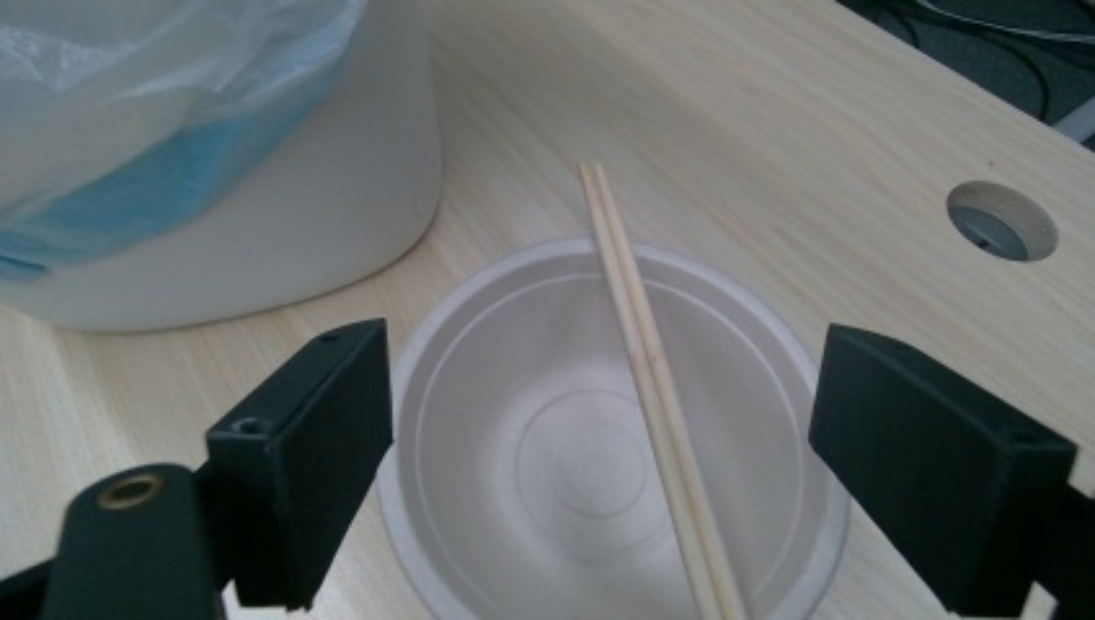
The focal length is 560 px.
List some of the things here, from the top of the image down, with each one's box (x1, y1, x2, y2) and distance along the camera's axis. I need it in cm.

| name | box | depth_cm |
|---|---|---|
| clear plastic bag | [0, 0, 364, 279] | 12.4 |
| white trash bin | [0, 0, 442, 331] | 18.9 |
| wooden chopstick | [578, 165, 749, 620] | 13.2 |
| white paper bowl | [380, 240, 847, 620] | 19.5 |

